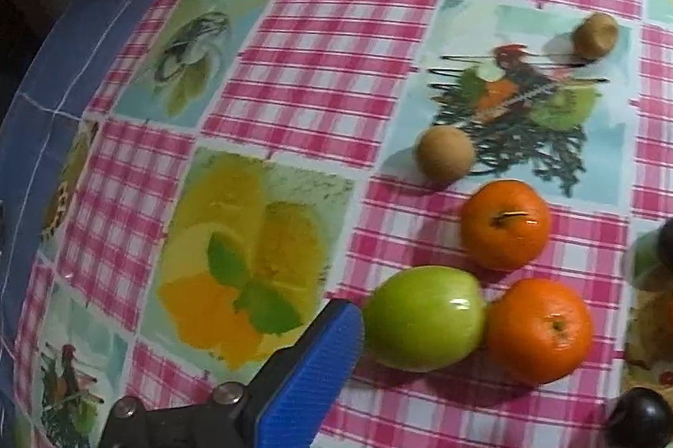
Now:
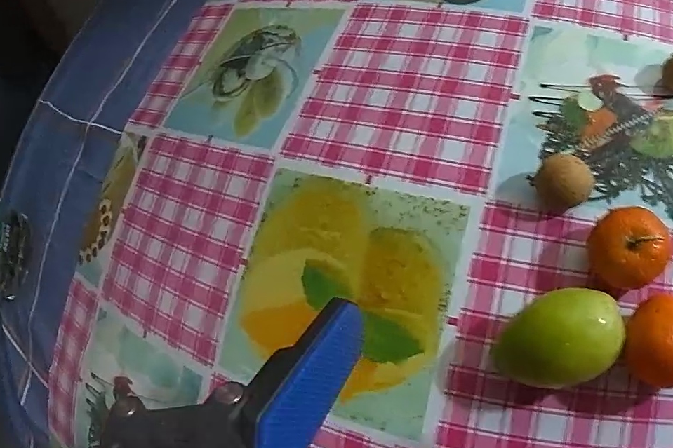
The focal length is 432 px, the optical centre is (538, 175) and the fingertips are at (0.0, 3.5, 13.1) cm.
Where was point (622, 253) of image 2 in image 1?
[487, 230]
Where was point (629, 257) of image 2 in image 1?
[494, 235]
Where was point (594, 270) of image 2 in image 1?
[467, 249]
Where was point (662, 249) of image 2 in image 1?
[536, 227]
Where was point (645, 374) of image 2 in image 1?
[509, 365]
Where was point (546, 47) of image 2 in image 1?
[453, 19]
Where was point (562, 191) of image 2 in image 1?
[438, 165]
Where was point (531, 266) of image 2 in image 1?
[408, 242]
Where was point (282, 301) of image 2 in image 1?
[191, 271]
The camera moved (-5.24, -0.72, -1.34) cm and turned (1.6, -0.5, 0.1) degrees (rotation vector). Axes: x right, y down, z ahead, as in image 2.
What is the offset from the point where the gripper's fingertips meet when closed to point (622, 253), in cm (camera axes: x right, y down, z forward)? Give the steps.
Match in image 1: (487, 230)
Lens distortion: small
Corrected for the turn = (487, 230) rotated by (-1.6, 0.5, -0.1) degrees = (491, 242)
Shift in x = 491 − 622 = -131 px
Pixels from centre = 491 − 538 = -47 px
Depth = (focal length × move right − pixels from centre × move ahead) ÷ shift = (432 × (-5.24) − (-47) × (-1.34)) ÷ (-131) = (-2263.68 − 62.98) ÷ (-131) = -2326.66 ÷ (-131) = 17.8 cm
Right of the camera = (x − centre x) × depth ÷ focal length = (622 − 538) × 17.8 ÷ 432 = 3.5 cm
Down from the camera = (y − centre y) × depth ÷ focal length = (253 − 175) × 17.8 ÷ 432 = 3.2 cm
From the fingertips = (right, down, depth) − fingertips = (3.5, 3.2, 17.8) − (0.0, 3.5, 13.1) = (3.5, -0.3, 4.7) cm
Would the fingertips close on that exact spot? no
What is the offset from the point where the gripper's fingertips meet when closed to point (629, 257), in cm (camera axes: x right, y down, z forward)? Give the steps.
Match in image 1: (494, 235)
Lens distortion: small
Corrected for the turn = (494, 235) rotated by (-1.6, 0.5, -0.1) degrees = (498, 247)
Shift in x = 498 − 629 = -131 px
Pixels from centre = 498 − 538 = -40 px
Depth = (focal length × move right − pixels from centre × move ahead) ÷ shift = (432 × (-5.24) − (-40) × (-1.34)) ÷ (-131) = (-2263.68 − 53.6) ÷ (-131) = -2317.28 ÷ (-131) = 17.7 cm
Right of the camera = (x − centre x) × depth ÷ focal length = (629 − 538) × 17.7 ÷ 432 = 3.7 cm
Down from the camera = (y − centre y) × depth ÷ focal length = (257 − 175) × 17.7 ÷ 432 = 3.4 cm
From the fingertips = (right, down, depth) − fingertips = (3.7, 3.4, 17.7) − (0.0, 3.5, 13.1) = (3.7, -0.1, 4.6) cm
Would the fingertips close on that exact spot? no
